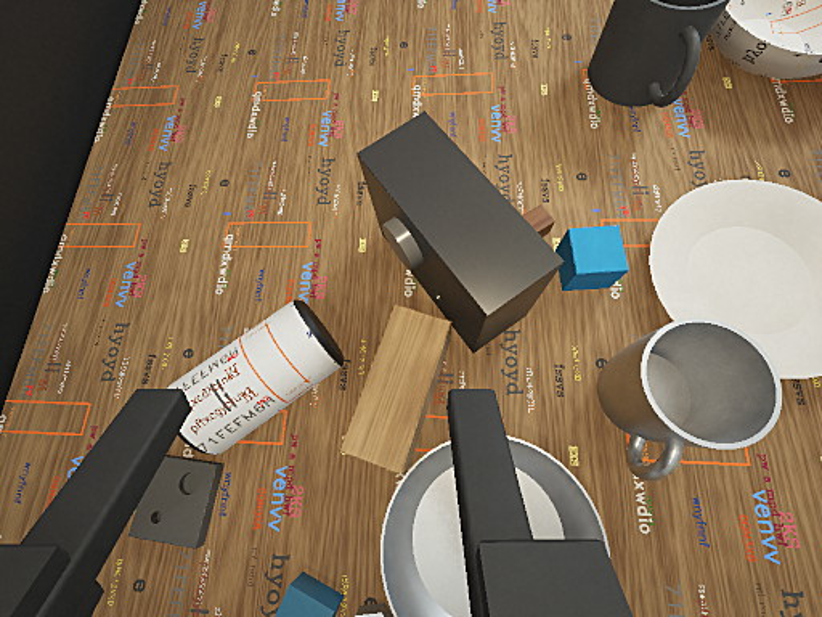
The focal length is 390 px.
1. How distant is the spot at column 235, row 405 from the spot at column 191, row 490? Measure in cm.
Approx. 10 cm
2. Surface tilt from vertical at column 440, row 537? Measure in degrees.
Approx. 90°
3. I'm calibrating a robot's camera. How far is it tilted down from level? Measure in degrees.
Approx. 72°
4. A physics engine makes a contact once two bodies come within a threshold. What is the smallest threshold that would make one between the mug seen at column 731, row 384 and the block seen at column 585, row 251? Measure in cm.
Approx. 5 cm
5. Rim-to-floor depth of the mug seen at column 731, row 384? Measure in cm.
Approx. 8 cm
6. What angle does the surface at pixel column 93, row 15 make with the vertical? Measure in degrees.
Approx. 0°
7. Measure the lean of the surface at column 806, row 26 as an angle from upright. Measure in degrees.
Approx. 57°
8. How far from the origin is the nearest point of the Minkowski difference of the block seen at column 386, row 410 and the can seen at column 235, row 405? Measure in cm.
Approx. 3 cm
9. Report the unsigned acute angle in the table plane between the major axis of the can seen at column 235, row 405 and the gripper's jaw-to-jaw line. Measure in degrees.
Approx. 36°
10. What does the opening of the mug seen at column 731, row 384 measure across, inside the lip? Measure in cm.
Approx. 7 cm
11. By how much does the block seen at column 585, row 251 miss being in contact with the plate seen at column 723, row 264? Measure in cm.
Approx. 3 cm
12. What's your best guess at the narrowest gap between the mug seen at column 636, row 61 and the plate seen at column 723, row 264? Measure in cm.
Approx. 8 cm
